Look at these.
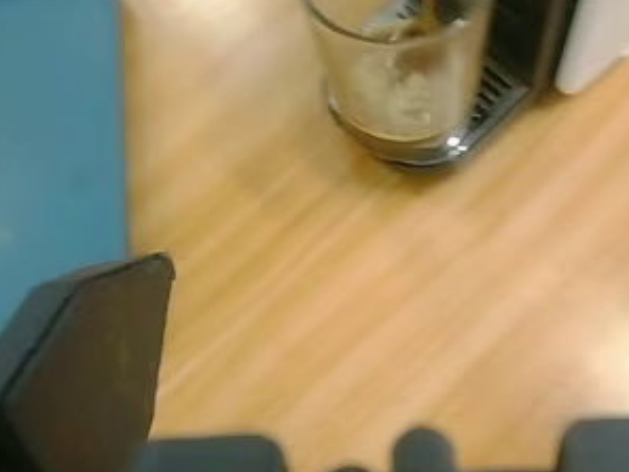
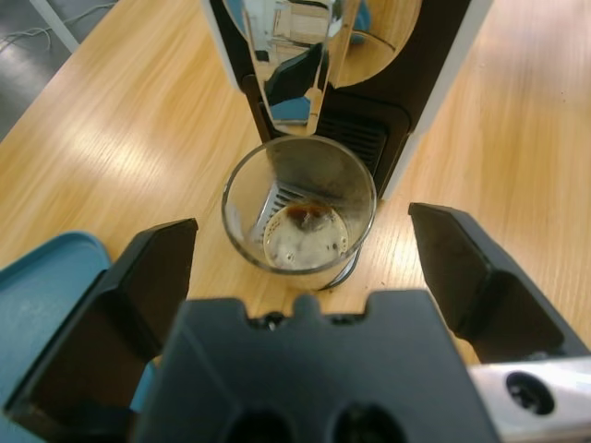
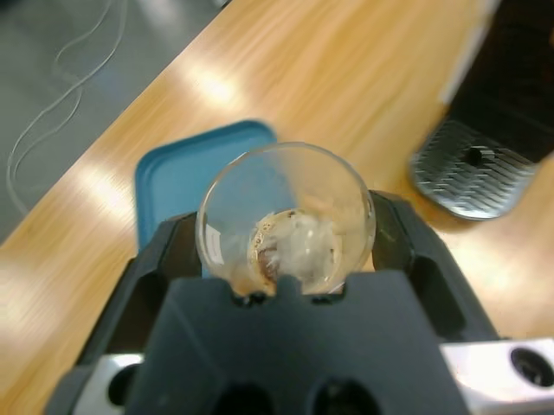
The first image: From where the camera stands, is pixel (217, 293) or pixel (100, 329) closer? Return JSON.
{"estimate": "pixel (100, 329)"}
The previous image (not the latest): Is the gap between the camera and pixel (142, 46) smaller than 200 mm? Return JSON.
{"estimate": false}
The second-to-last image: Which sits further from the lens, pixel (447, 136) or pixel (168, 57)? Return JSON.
{"estimate": "pixel (168, 57)"}
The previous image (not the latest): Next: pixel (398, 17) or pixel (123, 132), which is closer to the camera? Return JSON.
{"estimate": "pixel (398, 17)"}
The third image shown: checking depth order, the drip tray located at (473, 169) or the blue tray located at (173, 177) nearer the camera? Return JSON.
{"estimate": "drip tray"}
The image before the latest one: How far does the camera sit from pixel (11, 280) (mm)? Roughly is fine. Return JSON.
{"estimate_mm": 235}
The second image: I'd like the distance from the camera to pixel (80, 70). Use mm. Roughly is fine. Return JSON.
{"estimate_mm": 317}
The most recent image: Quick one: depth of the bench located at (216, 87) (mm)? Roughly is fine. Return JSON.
{"estimate_mm": 314}
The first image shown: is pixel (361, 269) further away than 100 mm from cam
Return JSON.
{"estimate": true}
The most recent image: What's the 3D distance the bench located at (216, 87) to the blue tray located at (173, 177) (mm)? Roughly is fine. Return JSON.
{"estimate_mm": 124}
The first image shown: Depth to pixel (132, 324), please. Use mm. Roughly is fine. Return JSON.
{"estimate_mm": 108}
